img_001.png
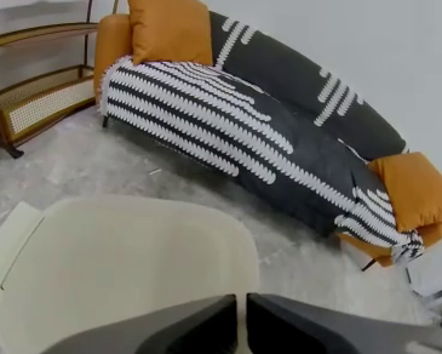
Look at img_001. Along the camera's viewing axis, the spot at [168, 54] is 0.697 m out.
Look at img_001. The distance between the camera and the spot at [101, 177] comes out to 0.677 m.
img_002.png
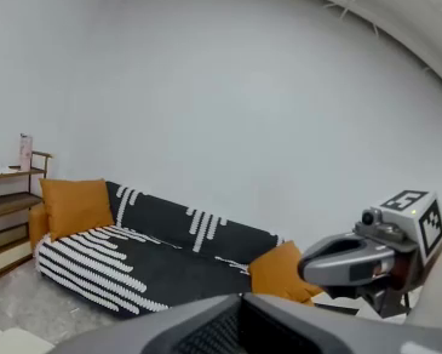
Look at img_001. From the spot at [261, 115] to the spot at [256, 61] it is 0.515 m.
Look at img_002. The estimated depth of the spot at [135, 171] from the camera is 1.390 m.
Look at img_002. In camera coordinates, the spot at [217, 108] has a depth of 1.333 m.
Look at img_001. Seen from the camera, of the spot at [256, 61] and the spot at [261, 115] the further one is the spot at [256, 61].
